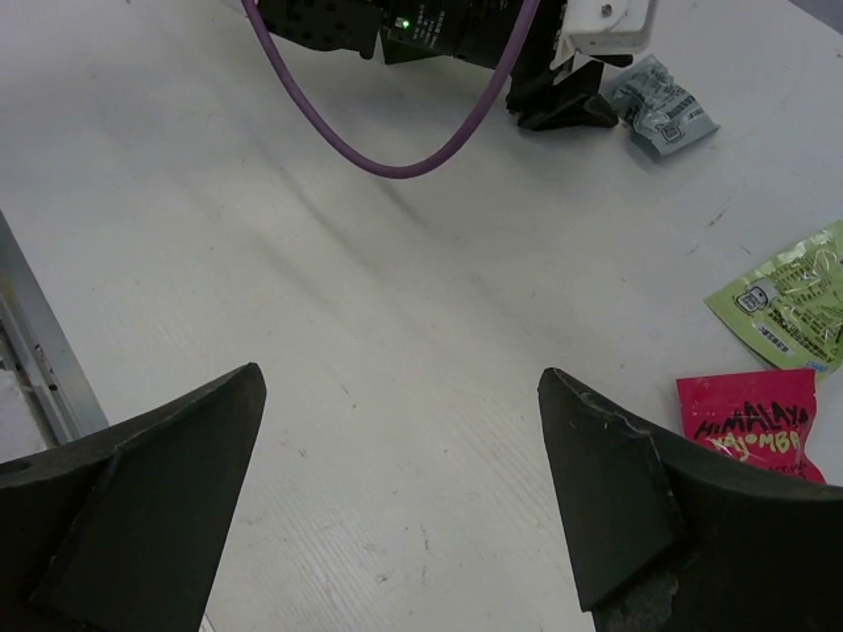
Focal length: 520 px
the light-green packet @ (x=788, y=296) ahead of fingertips along the gripper's axis = 17 cm.
left or right from the jaws to the light-green packet @ (x=788, y=296) = Right.
